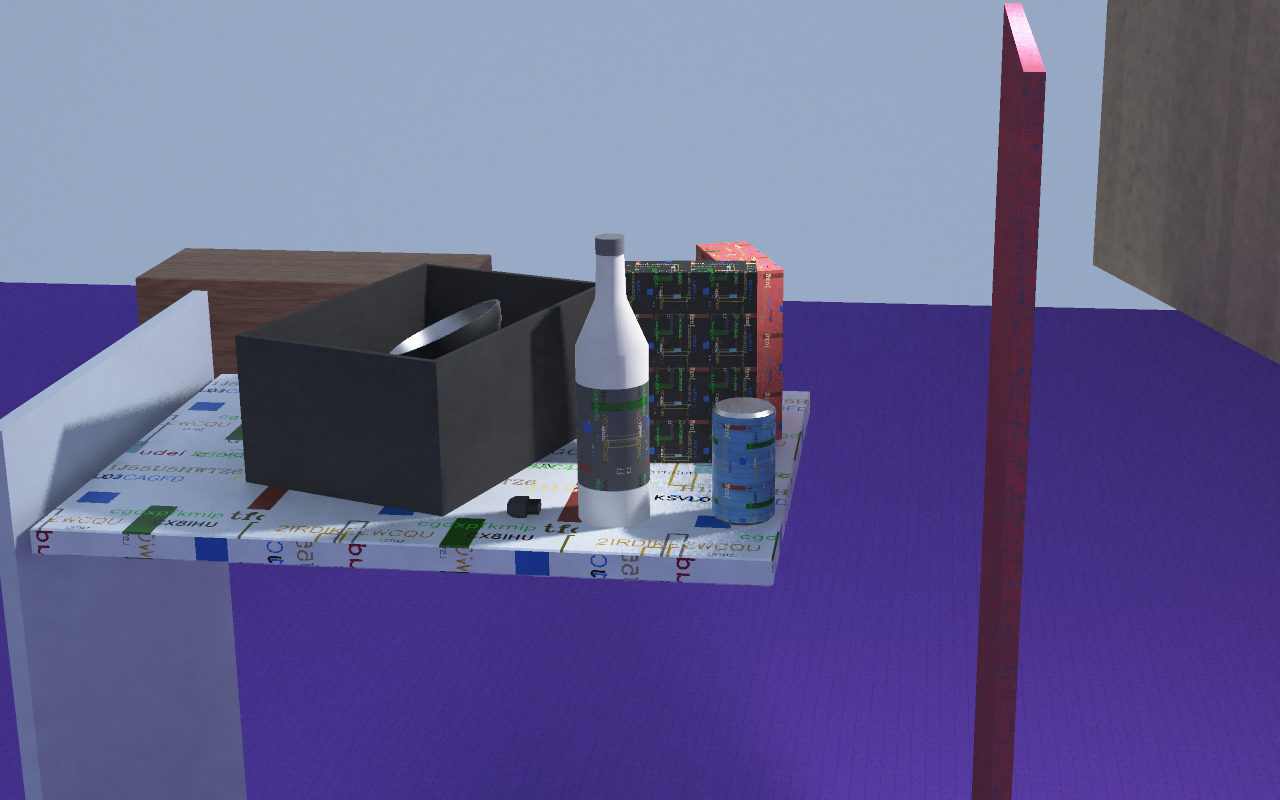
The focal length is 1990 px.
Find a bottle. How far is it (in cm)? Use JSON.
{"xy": [612, 400], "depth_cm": 202.8}
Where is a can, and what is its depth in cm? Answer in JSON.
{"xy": [743, 460], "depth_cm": 204.6}
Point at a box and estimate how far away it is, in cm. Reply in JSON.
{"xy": [694, 347], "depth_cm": 222.5}
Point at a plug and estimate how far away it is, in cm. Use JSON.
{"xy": [523, 506], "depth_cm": 209.4}
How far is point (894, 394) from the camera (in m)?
5.773
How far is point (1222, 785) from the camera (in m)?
3.491
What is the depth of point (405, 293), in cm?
244.8
